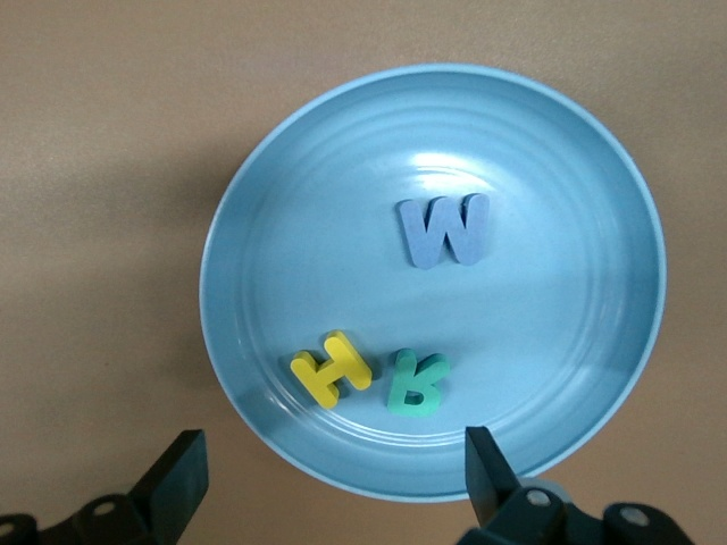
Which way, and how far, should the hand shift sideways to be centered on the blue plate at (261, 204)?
Left by 33 mm.

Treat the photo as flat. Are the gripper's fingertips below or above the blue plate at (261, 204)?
Below.

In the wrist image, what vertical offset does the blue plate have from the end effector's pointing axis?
Up by 86 mm.

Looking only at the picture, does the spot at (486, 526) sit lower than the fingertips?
Yes.

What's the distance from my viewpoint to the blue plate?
Approximately 185 mm.

